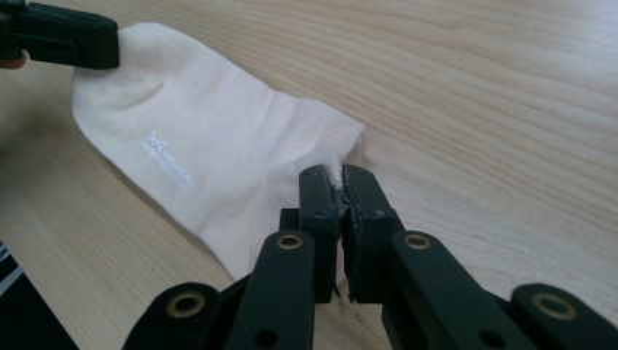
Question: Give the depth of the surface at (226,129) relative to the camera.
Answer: 0.166 m

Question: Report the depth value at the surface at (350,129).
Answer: 0.141 m

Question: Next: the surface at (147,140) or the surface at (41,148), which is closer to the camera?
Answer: the surface at (147,140)

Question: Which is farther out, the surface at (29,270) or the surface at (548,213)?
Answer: the surface at (29,270)

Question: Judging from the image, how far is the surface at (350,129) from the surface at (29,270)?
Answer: 0.196 m

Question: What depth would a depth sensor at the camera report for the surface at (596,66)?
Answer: 0.155 m

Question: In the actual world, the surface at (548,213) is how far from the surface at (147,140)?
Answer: 0.194 m

